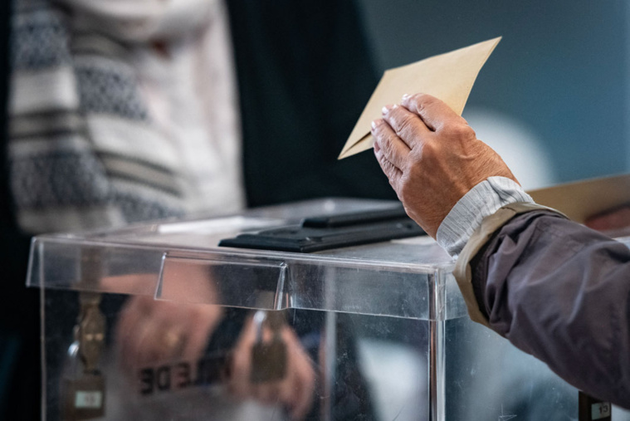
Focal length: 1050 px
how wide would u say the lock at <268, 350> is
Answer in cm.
I'd estimate 2.8 cm.
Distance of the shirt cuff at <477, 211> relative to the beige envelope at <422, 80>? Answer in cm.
That's roughly 13.7 cm.
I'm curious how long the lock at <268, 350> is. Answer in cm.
Looks like 5.5 cm.
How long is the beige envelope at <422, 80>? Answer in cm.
Somewhere around 15.8 cm.
